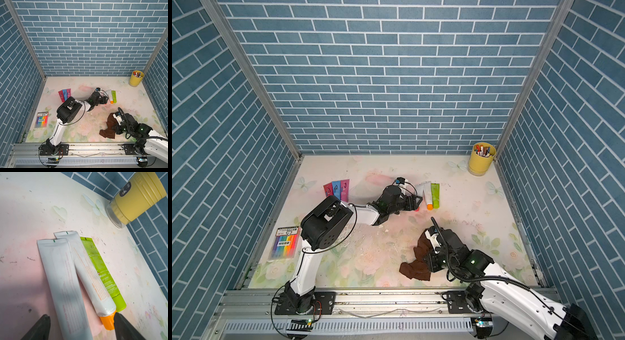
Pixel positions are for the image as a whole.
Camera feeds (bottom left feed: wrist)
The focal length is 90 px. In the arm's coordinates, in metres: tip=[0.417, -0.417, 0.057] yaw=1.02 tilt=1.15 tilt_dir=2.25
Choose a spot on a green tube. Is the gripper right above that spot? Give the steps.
Green tube: at (99, 266)
Going straight down, the gripper lands at: (67, 314)
Gap right in the picture ≈ 0.060 m
Gap up in the picture ≈ 0.079 m
Picture right, in the arm's axes = (cos(yaw), sin(yaw)) = (cos(1.02), sin(1.02)) = (0.523, 0.852)
Picture up, in the arm's axes = (-sin(yaw), cos(yaw)) = (-0.852, 0.523)
Move = gap right × picture right + gap up × picture up = 0.060 × (0.523, 0.852) + 0.079 × (-0.852, 0.523) = (-0.036, 0.092) m
New position = tip + move = (0.417, -0.417) + (-0.036, 0.092) = (0.381, -0.325) m
Distance to move = √((-0.036)² + 0.092²) = 0.099 m
Lined up (within 0.02 m)? 0.099 ≥ 0.02, so no
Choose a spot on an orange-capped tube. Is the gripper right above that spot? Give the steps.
Orange-capped tube: at (90, 276)
Going straight down, the gripper lands at: (67, 314)
Gap right in the picture ≈ 0.032 m
Gap up in the picture ≈ 0.053 m
Picture right, in the arm's axes = (cos(yaw), sin(yaw)) = (cos(1.02), sin(1.02)) = (0.523, 0.852)
Picture up, in the arm's axes = (-sin(yaw), cos(yaw)) = (-0.852, 0.523)
Move = gap right × picture right + gap up × picture up = 0.032 × (0.523, 0.852) + 0.053 × (-0.852, 0.523) = (-0.028, 0.055) m
New position = tip + move = (0.417, -0.417) + (-0.028, 0.055) = (0.389, -0.362) m
Distance to move = √((-0.028)² + 0.055²) = 0.062 m
Lined up (within 0.02 m)? 0.062 ≥ 0.02, so no
